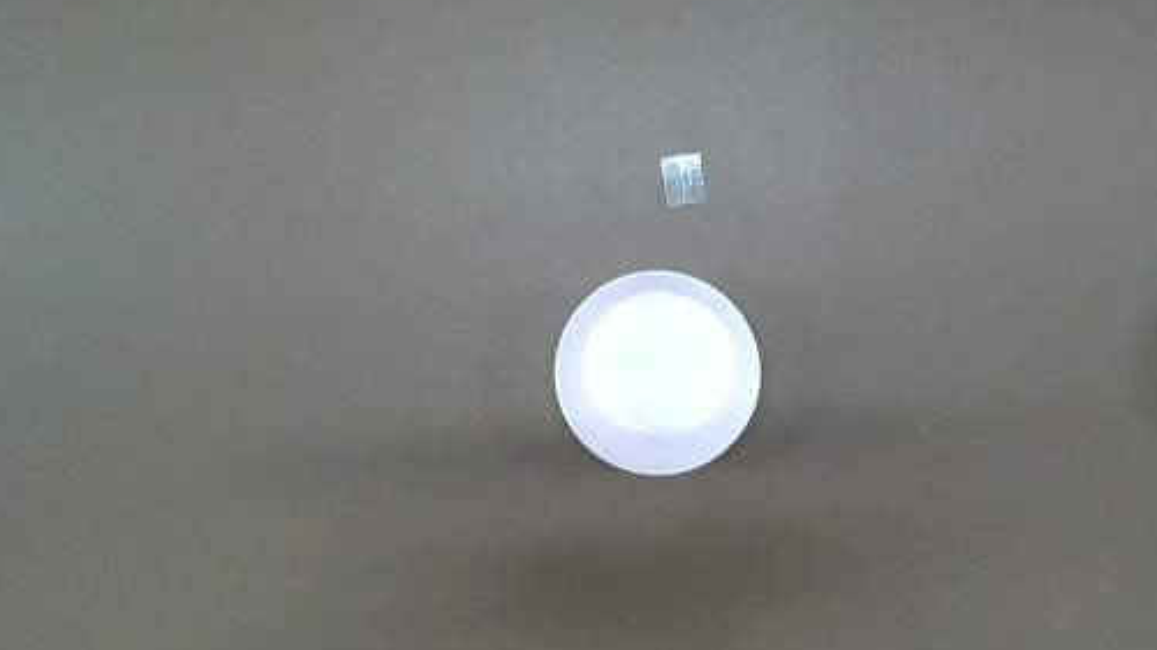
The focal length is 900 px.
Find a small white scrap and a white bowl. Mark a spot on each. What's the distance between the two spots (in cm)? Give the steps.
Small white scrap: at (683, 174), depth ≈ 54.9 cm
White bowl: at (658, 371), depth ≈ 56.4 cm
Gap in the image plane ≈ 12.1 cm
Depth gap = 56.4 − 54.9 = 1.5 cm
Straight-line distance = √(gap in the image plane² + depth gap²) = √(12.1² + 1.5²) = 12.2 cm
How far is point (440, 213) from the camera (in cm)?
55.4
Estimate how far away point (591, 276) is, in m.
0.559
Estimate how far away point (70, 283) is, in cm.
56.1
